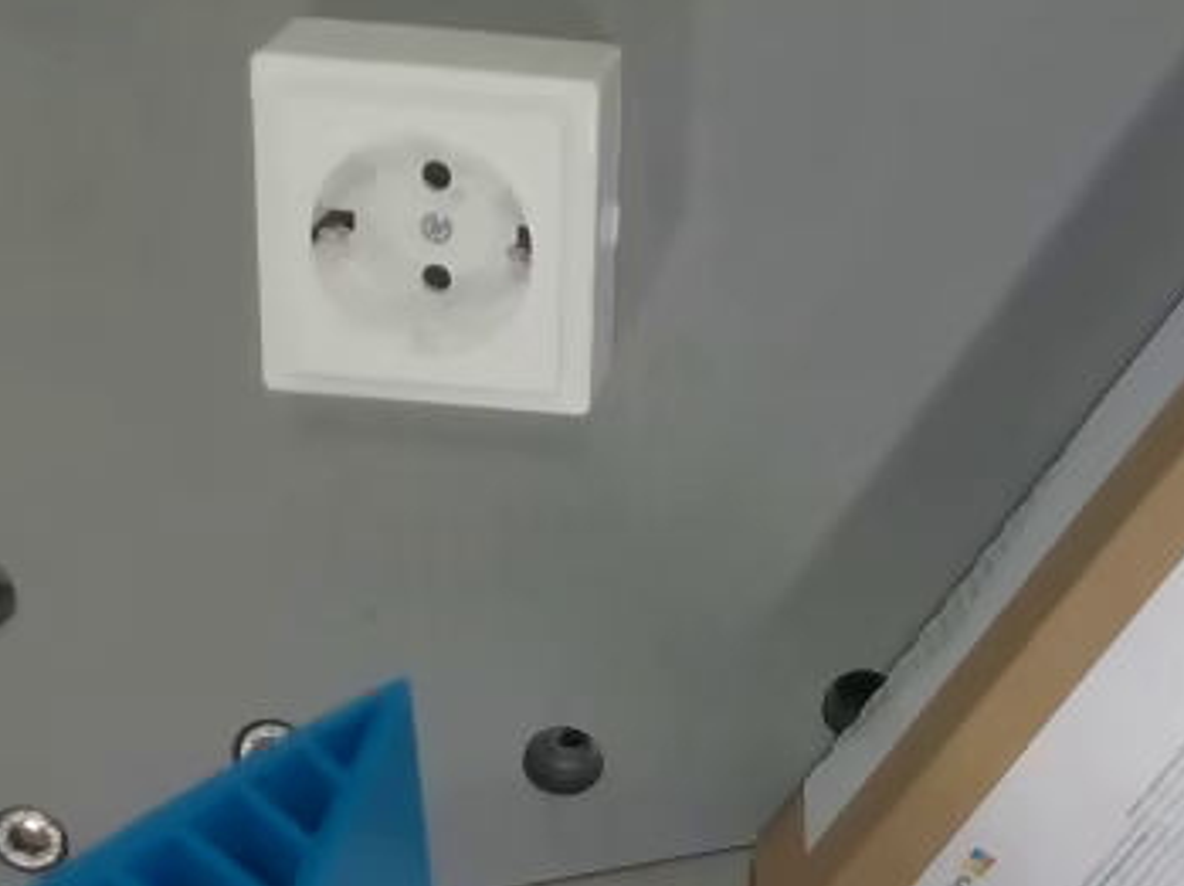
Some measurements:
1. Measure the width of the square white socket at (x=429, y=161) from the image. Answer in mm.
64 millimeters.
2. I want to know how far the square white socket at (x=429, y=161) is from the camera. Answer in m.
0.385 meters.
